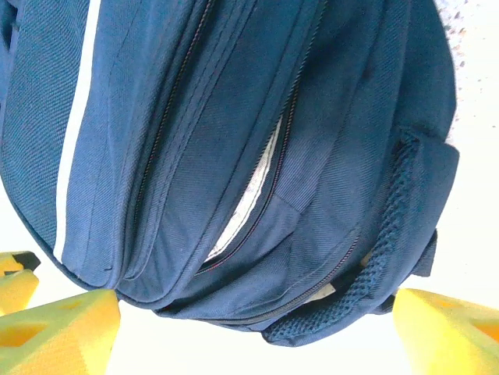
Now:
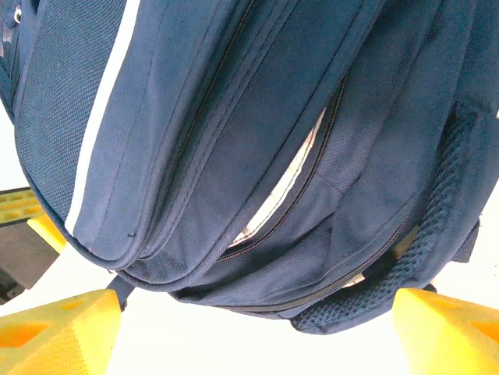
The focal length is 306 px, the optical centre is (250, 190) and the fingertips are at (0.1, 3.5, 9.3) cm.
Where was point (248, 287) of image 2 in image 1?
[217, 303]
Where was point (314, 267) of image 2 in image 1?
[276, 284]
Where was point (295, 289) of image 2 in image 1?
[260, 305]
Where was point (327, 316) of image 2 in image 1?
[294, 329]
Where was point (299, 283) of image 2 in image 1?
[263, 300]
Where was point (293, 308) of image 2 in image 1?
[261, 322]
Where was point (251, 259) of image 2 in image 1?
[222, 274]
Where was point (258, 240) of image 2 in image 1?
[226, 255]
